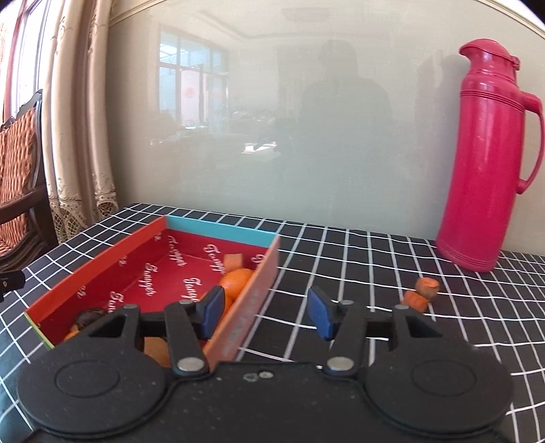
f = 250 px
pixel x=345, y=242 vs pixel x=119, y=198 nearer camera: pixel x=345, y=242
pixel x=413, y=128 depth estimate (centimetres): 36.9
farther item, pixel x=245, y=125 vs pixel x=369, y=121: pixel x=245, y=125
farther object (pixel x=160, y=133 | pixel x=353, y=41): pixel x=160, y=133
